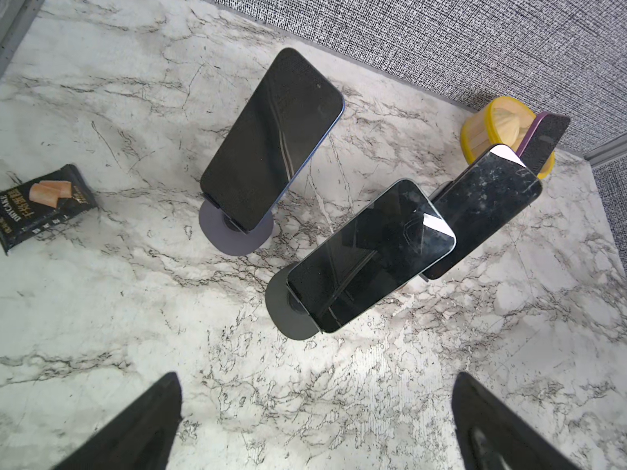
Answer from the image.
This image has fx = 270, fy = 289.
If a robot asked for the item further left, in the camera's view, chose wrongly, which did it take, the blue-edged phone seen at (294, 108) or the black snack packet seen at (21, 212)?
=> the blue-edged phone
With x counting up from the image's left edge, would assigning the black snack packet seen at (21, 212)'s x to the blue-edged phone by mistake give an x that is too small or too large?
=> too small
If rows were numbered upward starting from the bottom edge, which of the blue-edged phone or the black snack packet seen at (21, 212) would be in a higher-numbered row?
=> the blue-edged phone
